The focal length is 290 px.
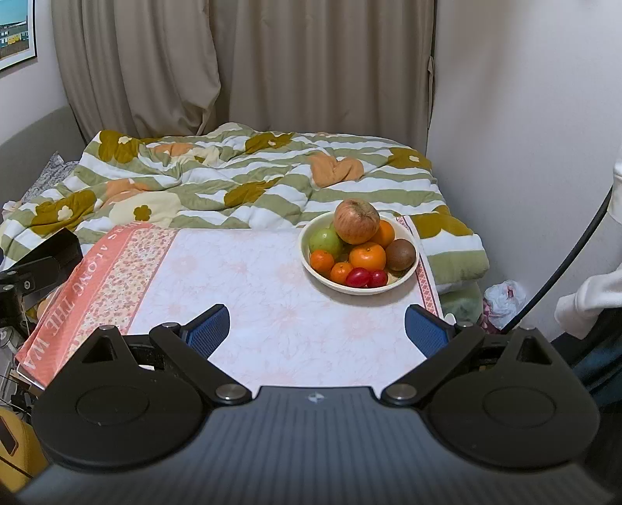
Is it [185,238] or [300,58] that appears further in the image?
[300,58]

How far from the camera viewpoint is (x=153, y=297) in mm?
421

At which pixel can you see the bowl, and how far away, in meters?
(404, 278), 0.414 meters

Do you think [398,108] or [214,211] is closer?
[214,211]

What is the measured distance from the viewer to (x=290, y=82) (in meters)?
1.376

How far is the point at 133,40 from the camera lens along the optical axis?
102.8 centimetres

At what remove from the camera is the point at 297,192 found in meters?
0.952

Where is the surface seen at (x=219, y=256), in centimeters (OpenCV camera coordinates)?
(-16.8, 3.0, 49.8)

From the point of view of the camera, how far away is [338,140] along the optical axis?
4.503 feet

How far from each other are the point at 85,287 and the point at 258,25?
1.391 m

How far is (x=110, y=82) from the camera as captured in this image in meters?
1.178

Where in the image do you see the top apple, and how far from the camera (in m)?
[357, 220], 0.416 m

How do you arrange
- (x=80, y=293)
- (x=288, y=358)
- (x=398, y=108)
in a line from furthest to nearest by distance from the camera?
(x=398, y=108)
(x=80, y=293)
(x=288, y=358)

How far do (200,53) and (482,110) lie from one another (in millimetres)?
1290

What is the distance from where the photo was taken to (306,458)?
0.039 metres

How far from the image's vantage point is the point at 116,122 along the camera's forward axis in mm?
1352

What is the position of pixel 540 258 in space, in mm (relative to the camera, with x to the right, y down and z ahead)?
(637, 54, 636)

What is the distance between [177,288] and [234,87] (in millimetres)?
1287

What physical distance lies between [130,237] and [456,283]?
76.2 centimetres
